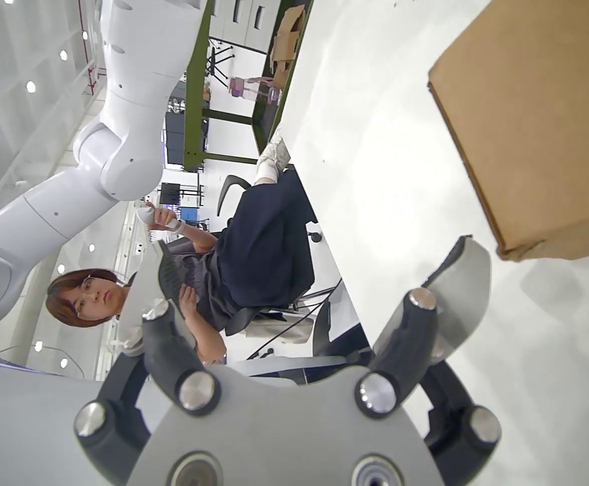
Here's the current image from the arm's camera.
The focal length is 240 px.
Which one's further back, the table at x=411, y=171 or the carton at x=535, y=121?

the table

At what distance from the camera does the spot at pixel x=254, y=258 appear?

about 51.8 cm

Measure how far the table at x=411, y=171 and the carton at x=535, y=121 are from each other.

about 13.6 cm

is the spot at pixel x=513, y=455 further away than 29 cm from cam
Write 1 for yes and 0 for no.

0

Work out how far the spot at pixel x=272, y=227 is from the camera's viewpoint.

about 51.1 cm

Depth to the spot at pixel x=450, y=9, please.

about 14.6 cm

